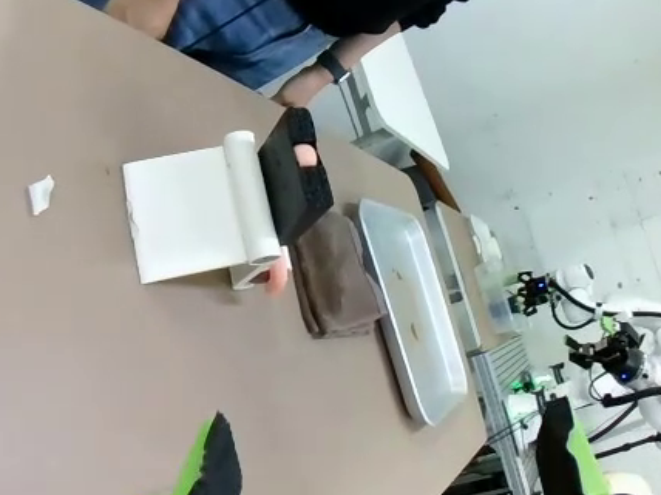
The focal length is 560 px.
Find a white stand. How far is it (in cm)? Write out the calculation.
Position in the image: (196, 204)
Edge pixels: (131, 235), (268, 203)
Apparent size = sqrt((268 - 131)**2 + (235 - 203)**2) = 141 px
Actual size ~ 11.3 cm
Distance = focal length * actual size / apparent size = 560 * 11.3 / 141 = 44.9 cm
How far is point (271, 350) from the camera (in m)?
0.543
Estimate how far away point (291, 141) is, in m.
0.392
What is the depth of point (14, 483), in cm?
25.9
